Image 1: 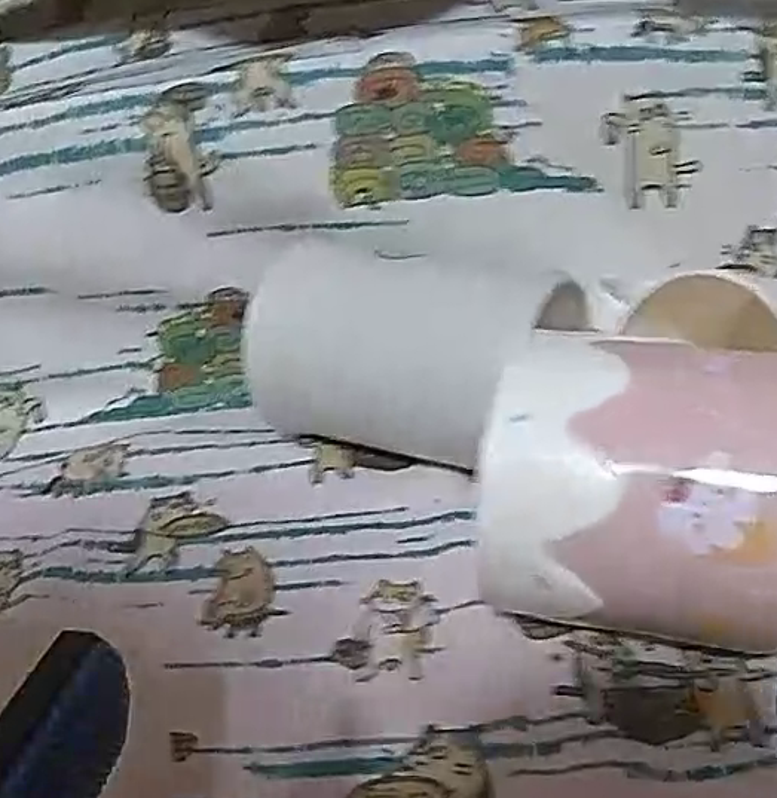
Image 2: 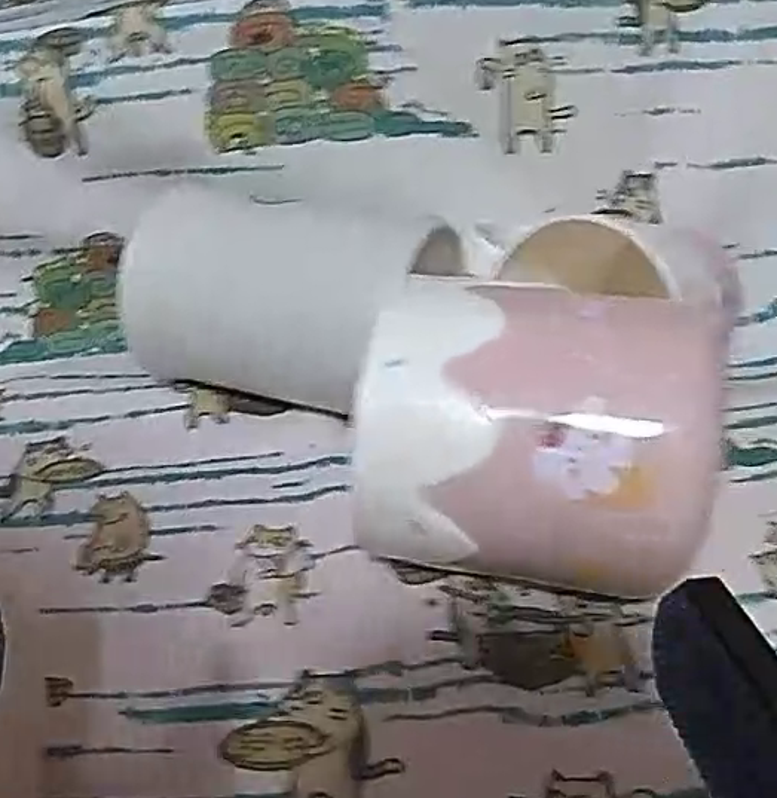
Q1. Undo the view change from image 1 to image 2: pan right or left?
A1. left

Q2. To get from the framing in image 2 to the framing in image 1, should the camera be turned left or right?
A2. left

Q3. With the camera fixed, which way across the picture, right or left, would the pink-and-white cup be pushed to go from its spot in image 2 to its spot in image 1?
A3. right

